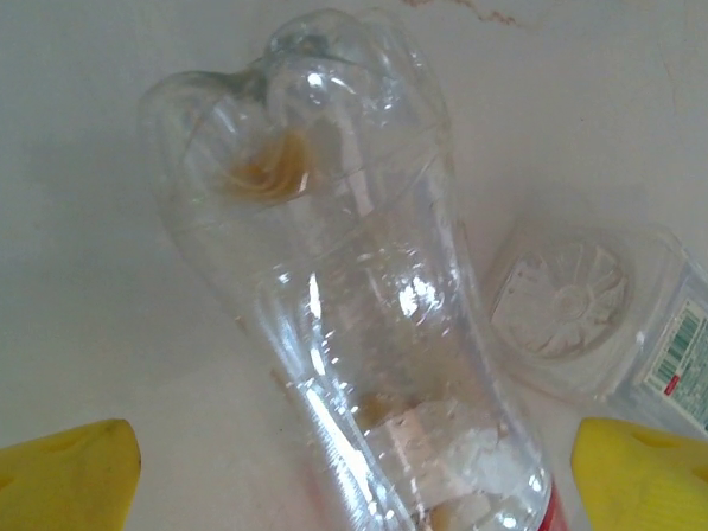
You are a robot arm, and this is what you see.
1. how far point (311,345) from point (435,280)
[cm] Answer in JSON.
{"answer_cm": 4.6}
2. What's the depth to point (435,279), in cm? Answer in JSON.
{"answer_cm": 15.2}
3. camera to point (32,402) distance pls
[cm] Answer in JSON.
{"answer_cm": 11.1}
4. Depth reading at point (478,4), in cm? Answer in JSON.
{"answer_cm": 14.9}
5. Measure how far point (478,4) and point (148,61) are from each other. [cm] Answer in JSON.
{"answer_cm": 10.3}
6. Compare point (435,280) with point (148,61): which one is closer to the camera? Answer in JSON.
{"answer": "point (148,61)"}
